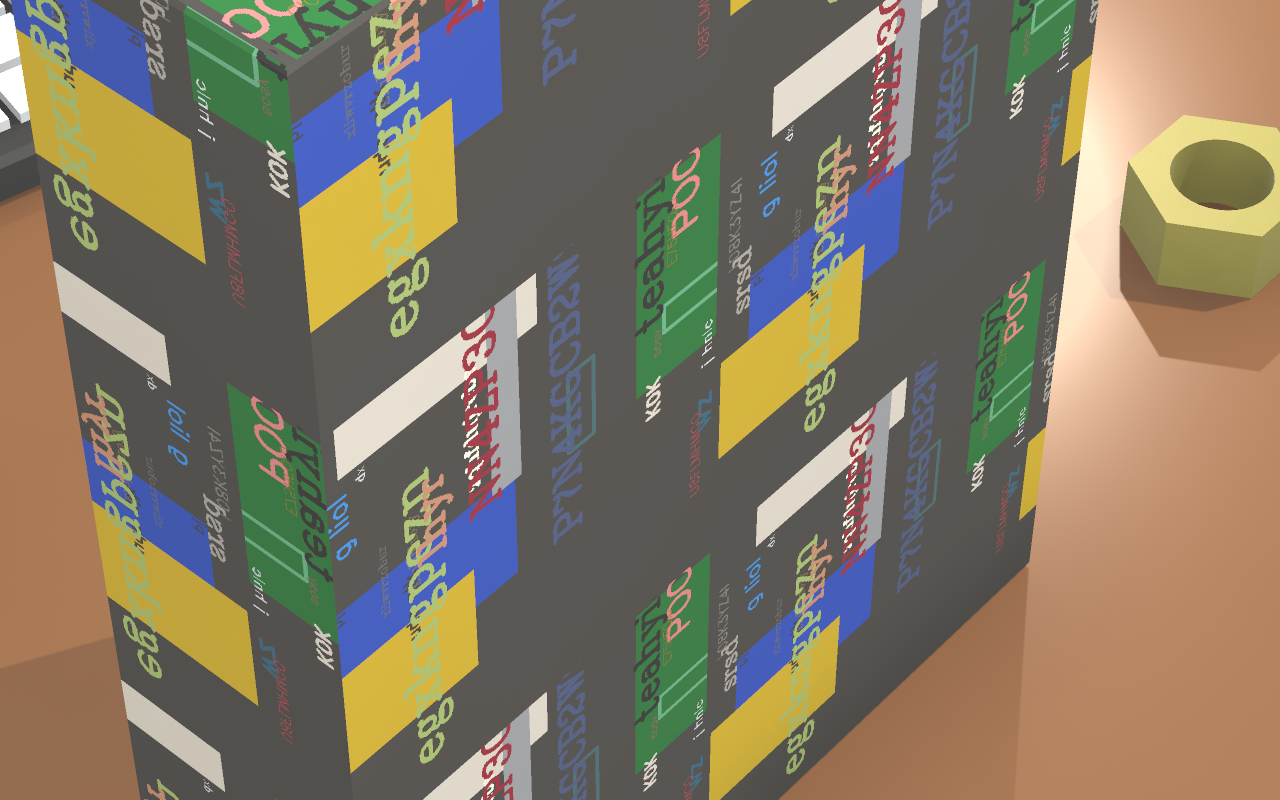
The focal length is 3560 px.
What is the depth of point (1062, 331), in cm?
83.0
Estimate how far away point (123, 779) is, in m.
0.738
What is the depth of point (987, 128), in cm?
65.4
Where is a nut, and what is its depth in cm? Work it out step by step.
Location: (1198, 231)
Edges: (1193, 289), (1217, 120)
Apparent size = sqrt((1217 - 1193)^2 + (289 - 120)^2) = 171 px
Real size ≈ 4.3 cm
Depth = focal length * real size / apparent size = 3560 * 4.3 / 171 = 89.5 cm
